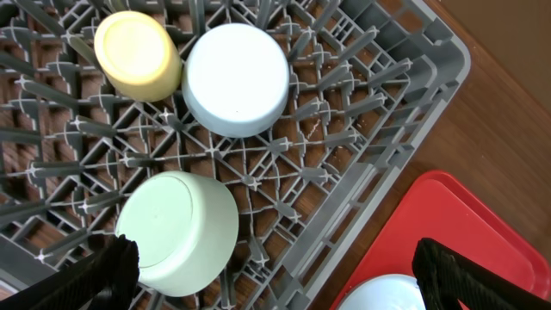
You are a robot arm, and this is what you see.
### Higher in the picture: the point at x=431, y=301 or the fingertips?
In the picture, the fingertips appear higher than the point at x=431, y=301.

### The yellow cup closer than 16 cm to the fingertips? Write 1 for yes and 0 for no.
0

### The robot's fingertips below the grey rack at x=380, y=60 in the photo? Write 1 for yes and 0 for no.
1.

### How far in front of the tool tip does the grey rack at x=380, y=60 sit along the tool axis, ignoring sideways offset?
Roughly 33.8 cm.

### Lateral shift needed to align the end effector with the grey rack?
Just about 14.6 cm to the right.

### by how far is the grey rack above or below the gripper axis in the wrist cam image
Just 2.0 cm up.

